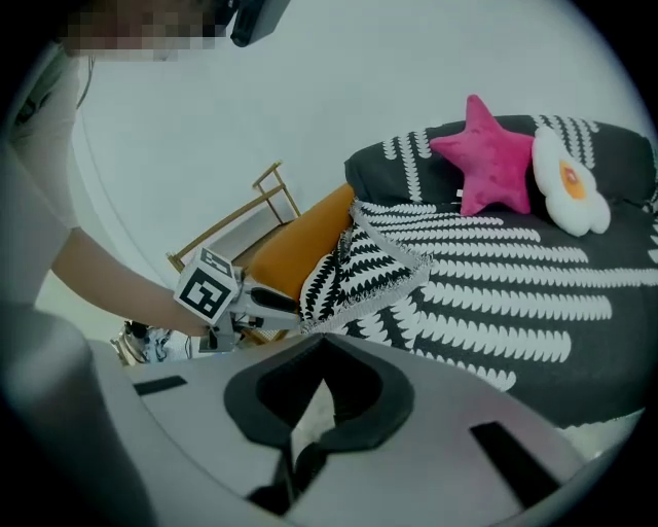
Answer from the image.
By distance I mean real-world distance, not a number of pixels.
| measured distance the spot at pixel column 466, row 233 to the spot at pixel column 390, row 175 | 38.9 cm |
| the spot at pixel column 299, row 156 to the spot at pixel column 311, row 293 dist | 82.4 cm |
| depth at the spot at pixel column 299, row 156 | 82.6 cm |
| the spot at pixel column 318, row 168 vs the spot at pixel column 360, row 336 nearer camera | the spot at pixel column 360, row 336 |
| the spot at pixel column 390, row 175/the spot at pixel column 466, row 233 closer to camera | the spot at pixel column 466, row 233 |
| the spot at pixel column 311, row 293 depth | 43.4 cm |
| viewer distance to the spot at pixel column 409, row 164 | 51.0 cm |
